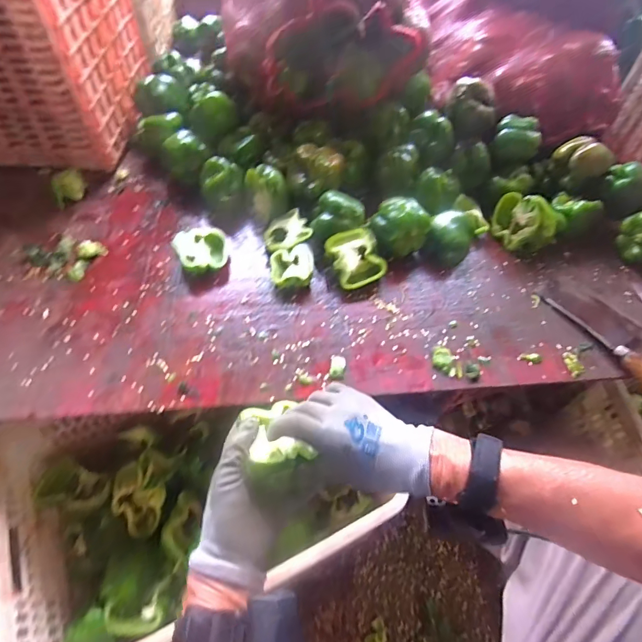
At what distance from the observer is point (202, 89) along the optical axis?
3.030 ft

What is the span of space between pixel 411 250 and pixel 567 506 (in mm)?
477

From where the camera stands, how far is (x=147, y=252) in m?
0.708

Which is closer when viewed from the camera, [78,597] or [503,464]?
[503,464]

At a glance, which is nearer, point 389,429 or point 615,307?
point 389,429

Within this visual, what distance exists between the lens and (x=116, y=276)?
67.0 centimetres

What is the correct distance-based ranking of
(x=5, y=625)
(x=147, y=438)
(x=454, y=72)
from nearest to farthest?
(x=5, y=625), (x=147, y=438), (x=454, y=72)

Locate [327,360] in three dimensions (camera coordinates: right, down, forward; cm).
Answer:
(1.0, 5.7, 60.2)

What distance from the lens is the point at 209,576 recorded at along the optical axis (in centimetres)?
31.8

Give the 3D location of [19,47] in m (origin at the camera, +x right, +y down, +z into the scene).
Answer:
(-0.489, -0.443, 0.667)

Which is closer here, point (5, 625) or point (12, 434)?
point (5, 625)

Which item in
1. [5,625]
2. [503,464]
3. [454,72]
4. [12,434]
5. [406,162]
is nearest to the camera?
[503,464]

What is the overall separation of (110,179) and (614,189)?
37.53 inches

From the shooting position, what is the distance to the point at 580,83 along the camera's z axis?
2.573 feet

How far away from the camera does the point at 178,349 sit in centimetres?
59.1

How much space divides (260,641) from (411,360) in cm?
40.6

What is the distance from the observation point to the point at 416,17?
2.400ft

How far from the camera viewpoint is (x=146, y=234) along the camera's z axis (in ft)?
2.412

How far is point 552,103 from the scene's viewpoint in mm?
831

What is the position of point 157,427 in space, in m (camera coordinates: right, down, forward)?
(-0.285, 0.185, 0.722)

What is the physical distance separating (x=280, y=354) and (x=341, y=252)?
0.198 m

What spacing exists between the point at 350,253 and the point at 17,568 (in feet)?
2.069

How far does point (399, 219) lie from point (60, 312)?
1.795 feet
